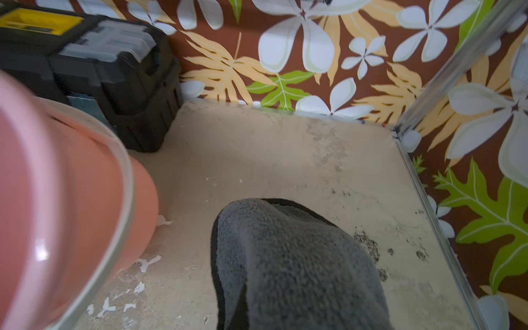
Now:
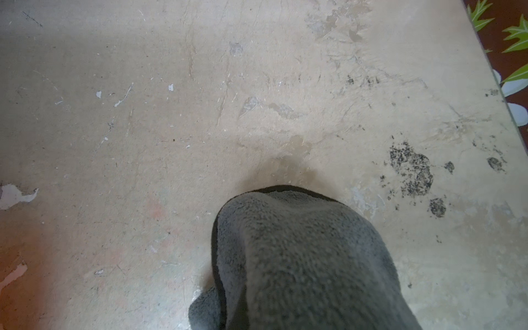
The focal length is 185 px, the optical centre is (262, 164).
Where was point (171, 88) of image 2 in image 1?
[240, 181]
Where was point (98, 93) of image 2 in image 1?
[207, 178]
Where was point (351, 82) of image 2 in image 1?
[334, 192]
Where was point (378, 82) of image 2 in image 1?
[349, 195]
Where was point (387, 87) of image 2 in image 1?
[354, 199]
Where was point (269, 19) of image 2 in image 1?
[293, 154]
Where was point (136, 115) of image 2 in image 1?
[223, 192]
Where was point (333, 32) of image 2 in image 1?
[326, 164]
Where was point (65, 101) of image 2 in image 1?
[192, 179]
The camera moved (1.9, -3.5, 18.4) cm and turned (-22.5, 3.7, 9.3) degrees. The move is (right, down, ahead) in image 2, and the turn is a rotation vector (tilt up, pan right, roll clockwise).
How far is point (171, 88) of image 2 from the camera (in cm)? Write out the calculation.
Same point in image 1: (240, 181)
Lens distortion: small
Corrected for the turn = (240, 181) rotated by (22.5, -3.7, -9.3) degrees = (224, 111)
Parallax in x = 224 - 171 = 53 px
Pixels from centre = 224 - 262 = -38 px
Depth = (focal length * move right - pixels from centre * move ahead) / parallax = (185 * 1.9 - (-38) * 18.4) / 53 = (351.5 - (-699.2)) / 53 = 1050.7 / 53 = 19.8 cm
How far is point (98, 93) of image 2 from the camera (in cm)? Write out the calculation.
Same point in image 1: (207, 178)
Lens distortion: small
Corrected for the turn = (207, 178) rotated by (22.5, -3.7, -9.3) degrees = (188, 114)
Parallax in x = 188 - 98 = 90 px
Pixels from centre = 188 - 262 = -74 px
Depth = (focal length * move right - pixels from centre * move ahead) / parallax = (185 * 1.9 - (-74) * 18.4) / 90 = (351.5 - (-1361.6)) / 90 = 1713.1 / 90 = 19.0 cm
